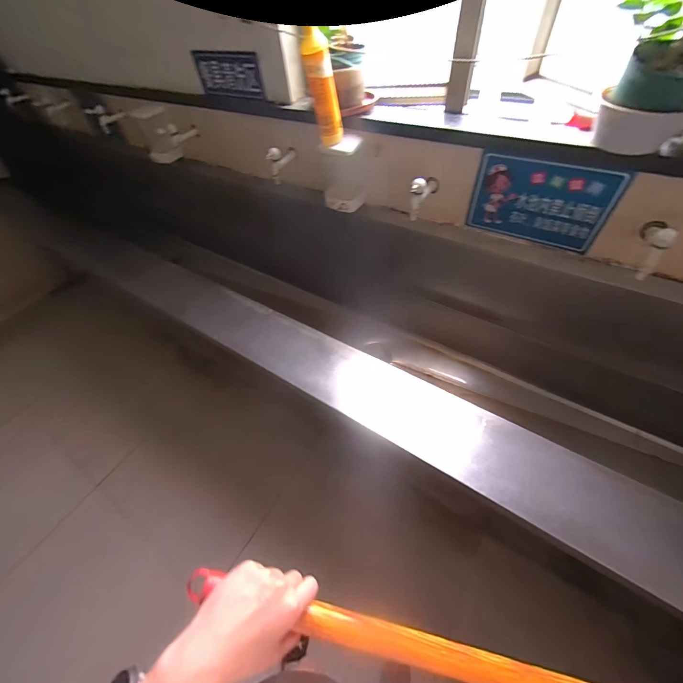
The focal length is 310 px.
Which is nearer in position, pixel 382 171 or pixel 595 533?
pixel 595 533

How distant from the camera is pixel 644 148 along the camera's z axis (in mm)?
578

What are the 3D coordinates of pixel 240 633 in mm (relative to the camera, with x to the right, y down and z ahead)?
(-87, 251, 267)

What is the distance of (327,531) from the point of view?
5.503 ft

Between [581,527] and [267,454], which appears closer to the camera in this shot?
[581,527]

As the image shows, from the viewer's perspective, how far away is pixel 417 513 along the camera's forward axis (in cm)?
160.4

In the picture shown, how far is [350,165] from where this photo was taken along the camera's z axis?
939 millimetres

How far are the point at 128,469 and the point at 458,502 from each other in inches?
65.58

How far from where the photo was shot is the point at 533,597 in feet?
4.219

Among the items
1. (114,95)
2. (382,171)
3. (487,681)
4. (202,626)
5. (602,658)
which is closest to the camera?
(202,626)

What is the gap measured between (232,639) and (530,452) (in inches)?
27.82

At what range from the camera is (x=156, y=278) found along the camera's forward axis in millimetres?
1232

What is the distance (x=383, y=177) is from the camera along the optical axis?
0.931m

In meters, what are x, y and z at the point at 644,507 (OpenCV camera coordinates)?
(0.664, 0.365, 0.683)

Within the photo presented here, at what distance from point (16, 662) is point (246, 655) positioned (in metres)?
1.894

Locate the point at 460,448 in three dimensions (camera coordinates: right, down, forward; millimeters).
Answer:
(286, 258, 747)

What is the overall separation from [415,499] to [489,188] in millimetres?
1477

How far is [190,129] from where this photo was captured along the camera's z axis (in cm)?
127.3

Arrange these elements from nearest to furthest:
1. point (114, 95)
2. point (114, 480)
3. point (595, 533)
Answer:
point (595, 533) → point (114, 95) → point (114, 480)

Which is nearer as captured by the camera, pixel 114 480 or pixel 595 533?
pixel 595 533

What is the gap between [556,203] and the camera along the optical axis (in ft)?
2.398

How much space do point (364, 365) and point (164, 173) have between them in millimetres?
1727

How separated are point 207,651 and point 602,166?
974mm
